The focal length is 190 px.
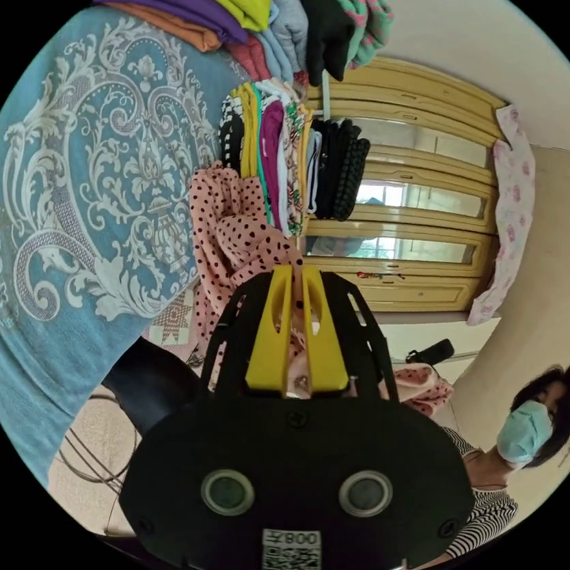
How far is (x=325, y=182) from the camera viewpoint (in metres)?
0.691

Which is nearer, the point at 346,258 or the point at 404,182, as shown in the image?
the point at 404,182

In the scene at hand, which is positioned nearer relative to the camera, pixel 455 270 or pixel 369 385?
pixel 369 385

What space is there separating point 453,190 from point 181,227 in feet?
5.089

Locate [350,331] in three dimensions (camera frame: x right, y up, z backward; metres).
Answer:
(0.028, -0.020, -0.079)

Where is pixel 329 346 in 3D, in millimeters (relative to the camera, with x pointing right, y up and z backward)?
(18, -25, -74)

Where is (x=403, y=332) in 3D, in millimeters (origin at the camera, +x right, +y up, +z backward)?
(1027, -428, -1451)

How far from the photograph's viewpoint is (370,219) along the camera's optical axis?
1171mm

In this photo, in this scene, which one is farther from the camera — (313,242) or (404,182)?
(313,242)

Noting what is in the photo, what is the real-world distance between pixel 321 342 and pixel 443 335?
1988 mm

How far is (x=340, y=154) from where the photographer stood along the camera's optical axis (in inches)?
24.94

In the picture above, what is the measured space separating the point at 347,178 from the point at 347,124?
24.5 centimetres

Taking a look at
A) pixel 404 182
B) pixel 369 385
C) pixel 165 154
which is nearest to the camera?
pixel 369 385

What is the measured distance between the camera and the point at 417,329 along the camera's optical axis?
1400 millimetres

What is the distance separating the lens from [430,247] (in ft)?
3.847

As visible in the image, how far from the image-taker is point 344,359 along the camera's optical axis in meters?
0.069

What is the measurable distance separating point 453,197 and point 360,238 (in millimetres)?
782

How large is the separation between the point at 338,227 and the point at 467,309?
1486 millimetres

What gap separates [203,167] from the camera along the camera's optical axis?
0.303 metres

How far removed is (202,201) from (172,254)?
99 mm

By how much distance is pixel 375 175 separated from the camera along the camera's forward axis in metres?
0.999

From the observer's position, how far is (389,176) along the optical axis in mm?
976

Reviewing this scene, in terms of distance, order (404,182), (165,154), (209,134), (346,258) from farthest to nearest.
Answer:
(346,258), (404,182), (209,134), (165,154)
